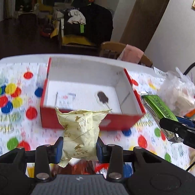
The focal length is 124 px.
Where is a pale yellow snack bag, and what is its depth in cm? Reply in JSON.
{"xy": [80, 130], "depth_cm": 13.0}
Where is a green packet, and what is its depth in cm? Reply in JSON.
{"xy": [158, 106], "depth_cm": 19.8}
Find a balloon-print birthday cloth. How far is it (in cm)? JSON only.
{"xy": [3, 102], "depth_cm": 36.5}
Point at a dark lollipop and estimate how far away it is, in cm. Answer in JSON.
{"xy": [103, 97], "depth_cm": 45.4}
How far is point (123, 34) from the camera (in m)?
1.902
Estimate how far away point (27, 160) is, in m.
0.091
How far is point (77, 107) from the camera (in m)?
0.412
